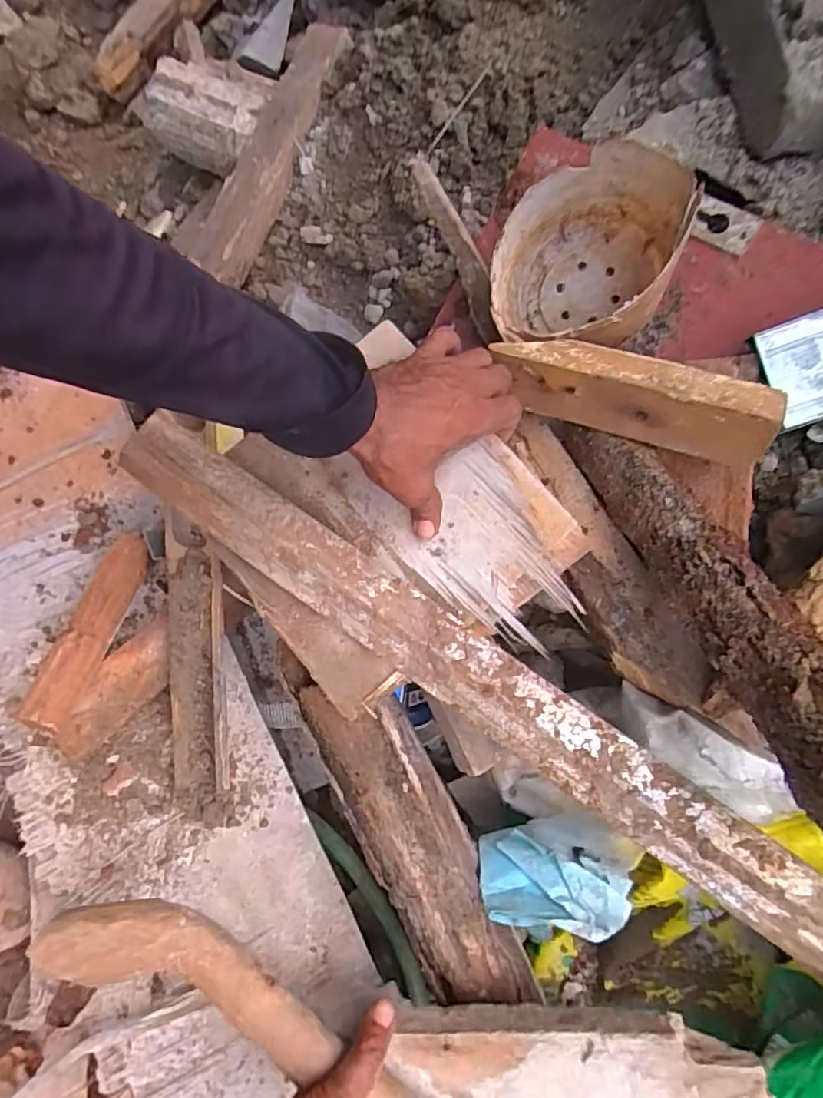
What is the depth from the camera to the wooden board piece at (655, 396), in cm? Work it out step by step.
Edges: (489, 352), (783, 425)
Physical size parallel to the image plane ≈ 22.2 cm
Size in pixels = √((783 - 489)² + (425 - 352)²) = 303 px
Focal length ≈ 580 px
Distance from the camera = focal length × physical size / size in pixels = 580 × 22.2 / 303 = 42.5 cm
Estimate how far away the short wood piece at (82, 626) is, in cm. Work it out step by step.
Edges: (142, 535), (33, 728)
Physical size parallel to the image plane ≈ 20.1 cm
Size in pixels = √((142 - 33)² + (728 - 535)²) = 222 px
Distance from the camera = focal length × physical size / size in pixels = 580 × 20.1 / 222 = 52.5 cm
